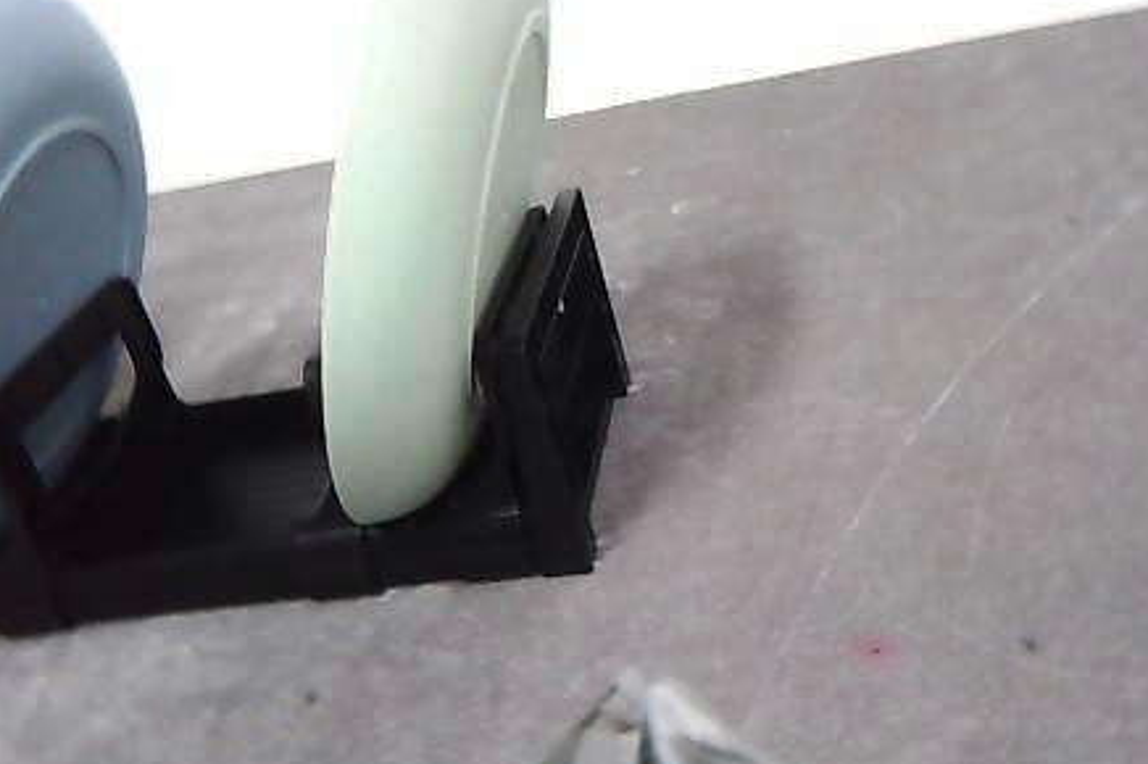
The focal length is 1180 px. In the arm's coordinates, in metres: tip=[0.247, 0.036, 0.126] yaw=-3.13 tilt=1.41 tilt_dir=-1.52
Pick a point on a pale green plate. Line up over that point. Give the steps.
Pale green plate: at (422, 183)
Spot straight below the gripper: below the picture
Offset right in the picture ≈ -0.051 m
Offset up in the picture ≈ 0.173 m
Picture right, in the arm's axes = (cos(yaw), sin(yaw)) = (cos(-3.13), sin(-3.13)) = (-1.000, -0.012)
Picture up, in the arm's axes = (-sin(yaw), cos(yaw)) = (0.012, -1.000)
Move = offset right * picture right + offset up * picture up = -0.051 * (-1.000, -0.012) + 0.173 * (0.012, -1.000) = (0.053, -0.172) m
Target = tip + move = (0.247, 0.036) + (0.053, -0.172) = (0.300, -0.136) m
Distance to move = sqrt(0.053^2 + (-0.172)^2) = 0.180 m
Lined up before moving (within 0.02 m)? 0.180 >= 0.02, so no
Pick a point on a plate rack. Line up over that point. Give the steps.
Plate rack: at (261, 501)
Spot straight below the gripper: below the picture
Offset right in the picture ≈ -0.162 m
Offset up in the picture ≈ 0.262 m
Picture right, in the arm's axes = (cos(yaw), sin(yaw)) = (cos(-3.13), sin(-3.13)) = (-1.000, -0.012)
Picture up, in the arm's axes = (-sin(yaw), cos(yaw)) = (0.012, -1.000)
Move = offset right * picture right + offset up * picture up = -0.162 * (-1.000, -0.012) + 0.262 * (0.012, -1.000) = (0.165, -0.260) m
Target = tip + move = (0.247, 0.036) + (0.165, -0.260) = (0.412, -0.224) m
Distance to move = sqrt(0.165^2 + (-0.260)^2) = 0.308 m
Lined up before moving (within 0.02 m)? 0.308 >= 0.02, so no
